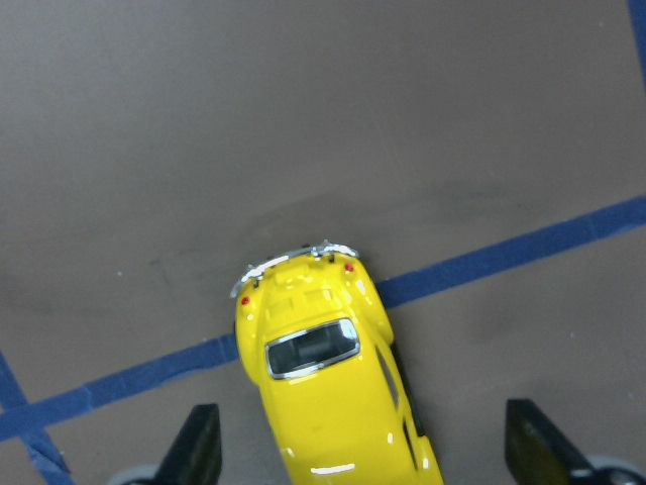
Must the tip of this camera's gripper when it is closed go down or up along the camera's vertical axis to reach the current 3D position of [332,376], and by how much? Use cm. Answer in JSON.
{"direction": "up", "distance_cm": 2.2}

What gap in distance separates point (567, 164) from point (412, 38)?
0.209 ft

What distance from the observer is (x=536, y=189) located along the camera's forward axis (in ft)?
0.495

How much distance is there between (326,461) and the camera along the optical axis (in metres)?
0.132

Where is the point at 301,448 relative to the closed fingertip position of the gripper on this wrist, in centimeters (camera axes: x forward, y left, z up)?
(-2.8, 1.9, 0.1)

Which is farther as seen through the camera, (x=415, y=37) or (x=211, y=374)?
(x=211, y=374)

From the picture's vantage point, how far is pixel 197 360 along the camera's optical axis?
16.2 centimetres

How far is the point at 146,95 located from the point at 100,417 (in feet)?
0.373

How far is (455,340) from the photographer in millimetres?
162

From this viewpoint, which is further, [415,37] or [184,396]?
[184,396]

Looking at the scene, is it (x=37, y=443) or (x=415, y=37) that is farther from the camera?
(x=37, y=443)

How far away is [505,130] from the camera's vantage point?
5.79 inches

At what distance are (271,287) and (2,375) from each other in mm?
106

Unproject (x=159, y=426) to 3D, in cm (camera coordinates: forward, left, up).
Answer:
(16.8, 6.1, -6.8)

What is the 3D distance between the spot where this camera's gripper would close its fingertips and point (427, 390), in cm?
2.6

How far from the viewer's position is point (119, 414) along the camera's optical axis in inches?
6.56

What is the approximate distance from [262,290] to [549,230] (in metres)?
0.095

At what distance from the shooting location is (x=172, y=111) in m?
0.145

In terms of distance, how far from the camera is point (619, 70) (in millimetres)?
144

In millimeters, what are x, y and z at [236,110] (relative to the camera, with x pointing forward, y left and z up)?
(145, 29, 40)

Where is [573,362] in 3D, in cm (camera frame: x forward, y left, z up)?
(16.4, -8.6, -4.3)

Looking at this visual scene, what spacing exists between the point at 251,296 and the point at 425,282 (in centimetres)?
5.8

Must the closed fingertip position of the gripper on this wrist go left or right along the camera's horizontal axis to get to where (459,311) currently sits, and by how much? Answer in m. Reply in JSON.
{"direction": "right", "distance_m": 0.034}

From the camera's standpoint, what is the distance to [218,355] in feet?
0.532

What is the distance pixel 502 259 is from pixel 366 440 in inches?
2.87
